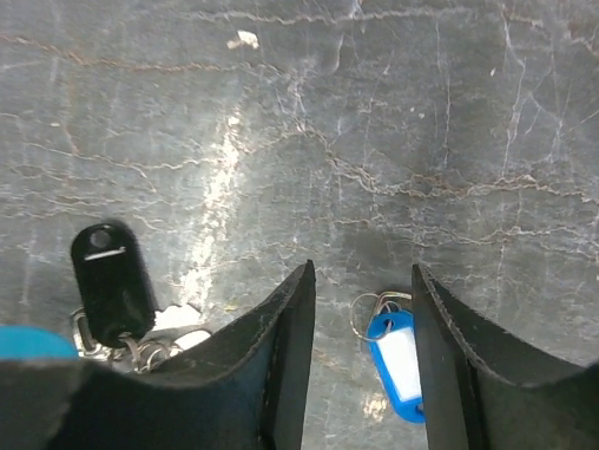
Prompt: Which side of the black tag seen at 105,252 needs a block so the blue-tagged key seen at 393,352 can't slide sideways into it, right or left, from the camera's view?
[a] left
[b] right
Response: [b] right

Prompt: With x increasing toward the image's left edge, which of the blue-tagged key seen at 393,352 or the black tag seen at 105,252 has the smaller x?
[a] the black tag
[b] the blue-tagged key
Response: [b] the blue-tagged key

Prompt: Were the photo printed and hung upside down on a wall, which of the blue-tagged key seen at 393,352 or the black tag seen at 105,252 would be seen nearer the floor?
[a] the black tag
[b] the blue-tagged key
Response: [a] the black tag

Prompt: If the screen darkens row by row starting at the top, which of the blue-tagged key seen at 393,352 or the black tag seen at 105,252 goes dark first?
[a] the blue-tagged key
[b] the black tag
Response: [b] the black tag

